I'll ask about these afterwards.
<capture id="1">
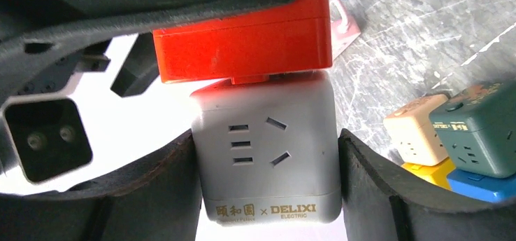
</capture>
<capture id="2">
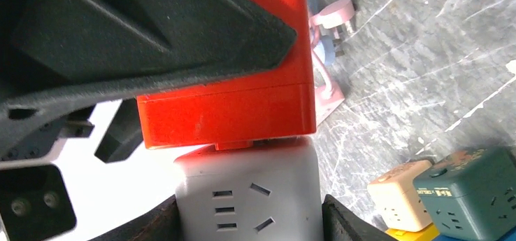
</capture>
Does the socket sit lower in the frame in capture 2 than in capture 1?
Yes.
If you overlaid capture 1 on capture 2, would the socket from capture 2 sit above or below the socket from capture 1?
Below.
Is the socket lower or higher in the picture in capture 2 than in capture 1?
Lower.
